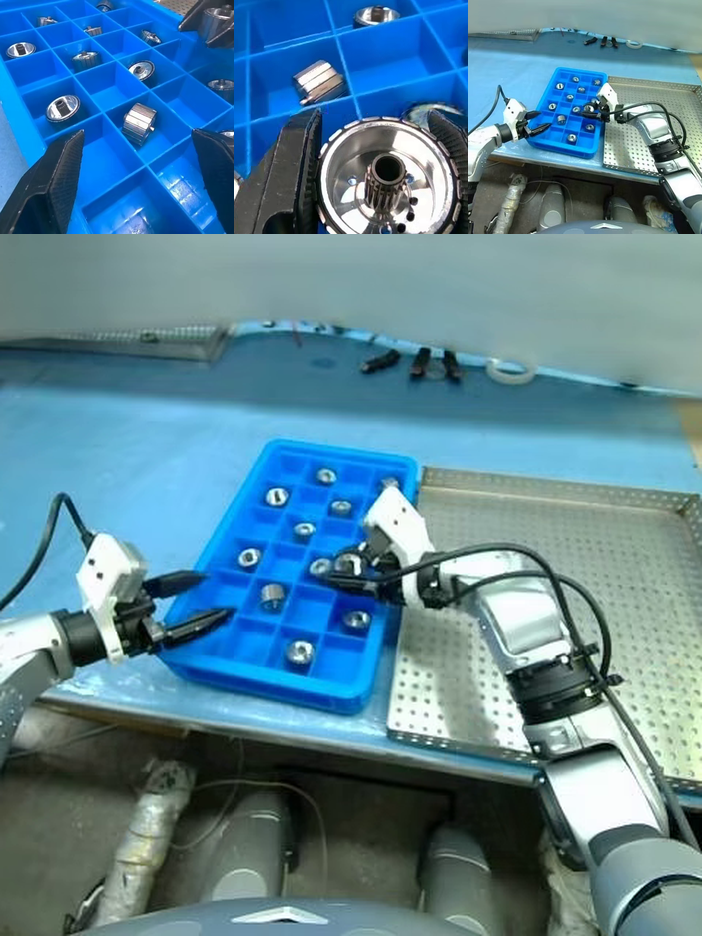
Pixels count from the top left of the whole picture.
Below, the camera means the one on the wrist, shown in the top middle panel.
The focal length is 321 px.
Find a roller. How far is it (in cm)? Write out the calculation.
Pixel: (386, 198)
Edge pixels: (326, 228), (445, 152)
Apparent size = √((445 − 326)² + (228 − 152)²) = 141 px
Physical size ≈ 3.4 cm
Depth = focal length × physical size ÷ apparent size = 321 × 3.4 ÷ 141 = 7.7 cm
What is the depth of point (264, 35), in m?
0.23
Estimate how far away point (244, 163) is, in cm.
17.8
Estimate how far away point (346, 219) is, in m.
0.07
